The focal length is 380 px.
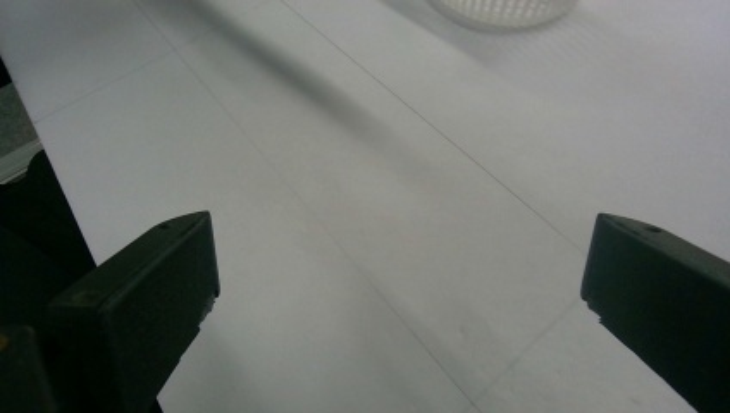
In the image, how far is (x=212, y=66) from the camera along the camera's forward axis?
0.885 feet

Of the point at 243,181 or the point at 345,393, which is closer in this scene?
the point at 345,393

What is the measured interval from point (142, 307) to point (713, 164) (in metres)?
0.28

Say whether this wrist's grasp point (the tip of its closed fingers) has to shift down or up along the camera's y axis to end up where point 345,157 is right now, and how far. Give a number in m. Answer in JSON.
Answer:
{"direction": "up", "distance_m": 0.036}

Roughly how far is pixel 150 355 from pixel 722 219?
256 mm

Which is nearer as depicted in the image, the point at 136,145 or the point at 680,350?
the point at 680,350

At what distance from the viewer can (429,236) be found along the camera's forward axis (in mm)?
198

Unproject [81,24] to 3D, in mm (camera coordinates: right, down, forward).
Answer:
(-229, -147, 301)

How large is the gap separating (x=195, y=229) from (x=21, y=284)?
19.3 centimetres

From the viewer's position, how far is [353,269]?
192 mm

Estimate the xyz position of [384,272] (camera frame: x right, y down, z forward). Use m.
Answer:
(0.010, 0.034, 0.190)

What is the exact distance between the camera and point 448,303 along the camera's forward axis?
0.594 ft

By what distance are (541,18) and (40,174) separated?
419mm

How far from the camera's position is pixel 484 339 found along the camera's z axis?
0.17 m

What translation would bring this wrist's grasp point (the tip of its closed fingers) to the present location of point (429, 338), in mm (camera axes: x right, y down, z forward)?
(22, 55, 62)

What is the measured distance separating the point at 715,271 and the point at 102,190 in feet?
0.89

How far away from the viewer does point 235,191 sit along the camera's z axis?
21.8 cm

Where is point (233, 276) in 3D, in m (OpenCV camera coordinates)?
(-0.068, 0.037, 0.194)

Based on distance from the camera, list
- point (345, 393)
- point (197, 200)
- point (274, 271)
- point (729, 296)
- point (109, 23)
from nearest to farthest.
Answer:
point (729, 296)
point (345, 393)
point (274, 271)
point (197, 200)
point (109, 23)

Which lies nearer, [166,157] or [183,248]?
[183,248]

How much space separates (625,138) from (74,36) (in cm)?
40.2

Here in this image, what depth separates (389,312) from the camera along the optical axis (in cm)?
18.1

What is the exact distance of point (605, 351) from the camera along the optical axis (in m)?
0.17

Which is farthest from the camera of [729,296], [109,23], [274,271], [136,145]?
[109,23]

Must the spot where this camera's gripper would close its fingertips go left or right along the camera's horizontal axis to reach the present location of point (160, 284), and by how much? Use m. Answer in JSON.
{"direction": "left", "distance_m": 0.046}

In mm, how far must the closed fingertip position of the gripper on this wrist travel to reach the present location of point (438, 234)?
91

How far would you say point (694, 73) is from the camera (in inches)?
9.42
